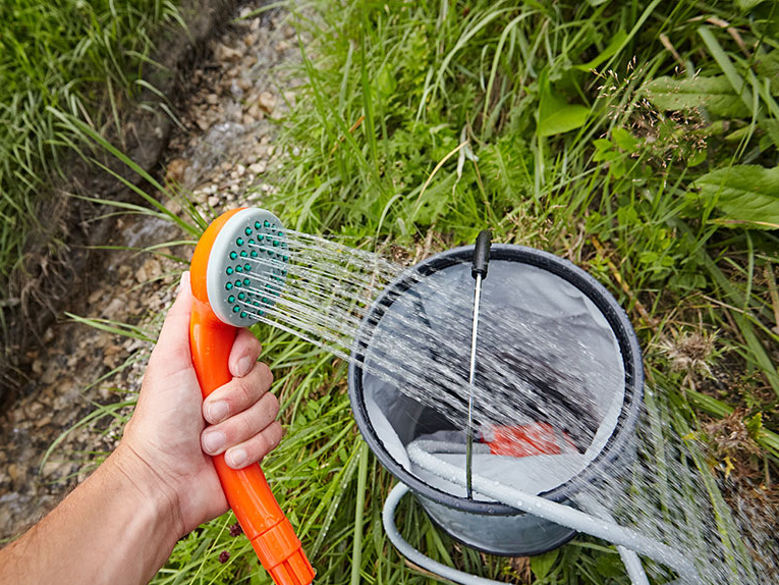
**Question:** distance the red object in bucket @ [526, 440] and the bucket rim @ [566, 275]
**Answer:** ~19.8 centimeters

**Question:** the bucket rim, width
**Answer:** ~26.8 centimeters

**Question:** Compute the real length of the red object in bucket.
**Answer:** ~10.5 centimeters

